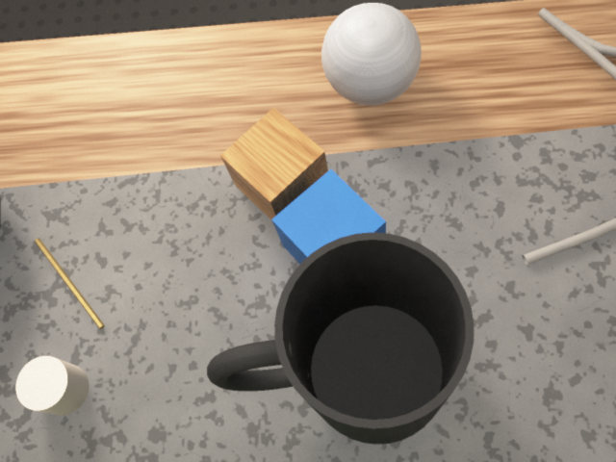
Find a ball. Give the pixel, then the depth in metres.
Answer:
(371, 54), 0.348 metres

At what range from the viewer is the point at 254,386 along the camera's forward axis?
307 mm

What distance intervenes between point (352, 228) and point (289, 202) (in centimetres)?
4.6

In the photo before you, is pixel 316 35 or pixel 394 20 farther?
pixel 316 35

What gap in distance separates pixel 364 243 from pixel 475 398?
124 mm

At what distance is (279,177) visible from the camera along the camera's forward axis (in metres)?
0.340

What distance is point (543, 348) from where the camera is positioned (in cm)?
33.3

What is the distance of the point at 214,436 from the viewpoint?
33.5 centimetres

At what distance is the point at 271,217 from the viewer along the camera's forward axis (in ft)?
1.200

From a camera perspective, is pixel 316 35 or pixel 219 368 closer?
pixel 219 368

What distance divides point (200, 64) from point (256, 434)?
9.09 inches

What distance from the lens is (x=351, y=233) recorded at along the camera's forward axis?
32.3cm

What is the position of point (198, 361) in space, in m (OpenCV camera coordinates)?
(-0.058, 0.070, 0.350)

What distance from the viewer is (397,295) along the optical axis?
318 mm

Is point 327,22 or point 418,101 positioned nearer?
point 418,101

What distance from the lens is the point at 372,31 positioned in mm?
347

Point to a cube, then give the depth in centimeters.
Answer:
[274,163], 34.3 centimeters

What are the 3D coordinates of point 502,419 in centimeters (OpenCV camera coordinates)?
(9.6, 9.3, 32.3)

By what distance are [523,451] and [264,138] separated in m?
0.204
